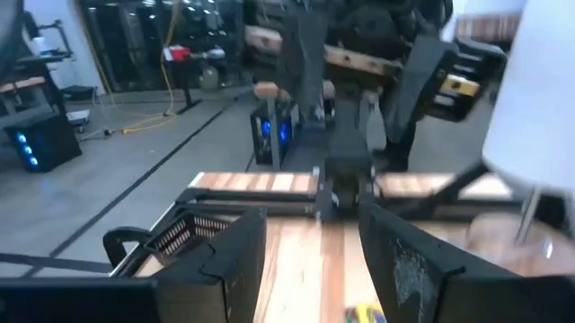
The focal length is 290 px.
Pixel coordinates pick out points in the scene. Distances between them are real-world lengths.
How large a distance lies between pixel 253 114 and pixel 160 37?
3.24m

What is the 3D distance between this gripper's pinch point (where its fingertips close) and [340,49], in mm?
143

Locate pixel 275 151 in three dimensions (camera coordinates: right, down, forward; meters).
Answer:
(-0.112, -0.104, 2.317)

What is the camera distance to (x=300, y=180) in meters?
0.75

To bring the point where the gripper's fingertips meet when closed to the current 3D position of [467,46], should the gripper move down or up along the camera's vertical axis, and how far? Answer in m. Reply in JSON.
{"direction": "up", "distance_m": 0.095}

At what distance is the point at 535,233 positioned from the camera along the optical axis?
455mm

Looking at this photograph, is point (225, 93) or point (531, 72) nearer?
point (531, 72)

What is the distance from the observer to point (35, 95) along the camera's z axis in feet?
11.06

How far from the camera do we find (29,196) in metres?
2.59

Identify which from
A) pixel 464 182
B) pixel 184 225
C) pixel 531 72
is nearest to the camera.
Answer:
pixel 531 72

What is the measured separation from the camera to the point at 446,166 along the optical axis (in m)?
2.39

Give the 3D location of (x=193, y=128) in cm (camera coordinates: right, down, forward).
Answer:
(-129.6, -48.2, 393.3)

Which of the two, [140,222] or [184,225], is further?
[140,222]

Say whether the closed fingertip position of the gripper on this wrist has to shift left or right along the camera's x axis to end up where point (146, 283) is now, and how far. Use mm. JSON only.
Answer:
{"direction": "left", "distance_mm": 27}

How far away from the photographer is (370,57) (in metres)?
0.20

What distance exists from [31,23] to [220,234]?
5.38 metres

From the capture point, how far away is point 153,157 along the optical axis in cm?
315.5

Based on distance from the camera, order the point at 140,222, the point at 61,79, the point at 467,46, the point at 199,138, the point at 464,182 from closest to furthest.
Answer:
the point at 467,46 → the point at 464,182 → the point at 140,222 → the point at 199,138 → the point at 61,79

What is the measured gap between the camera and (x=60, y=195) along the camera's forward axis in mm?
2579

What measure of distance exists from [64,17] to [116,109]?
146.9cm

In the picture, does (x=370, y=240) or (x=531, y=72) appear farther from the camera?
(x=531, y=72)

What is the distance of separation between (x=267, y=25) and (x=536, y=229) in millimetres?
529

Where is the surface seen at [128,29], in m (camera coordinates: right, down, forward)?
(-2.562, -2.160, 4.599)

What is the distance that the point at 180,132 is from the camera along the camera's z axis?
382.7 cm

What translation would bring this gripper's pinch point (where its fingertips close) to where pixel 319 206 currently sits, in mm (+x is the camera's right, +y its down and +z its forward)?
(51, 68, 489)

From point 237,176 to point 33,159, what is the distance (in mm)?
3310

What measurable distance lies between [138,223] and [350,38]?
2.26 m
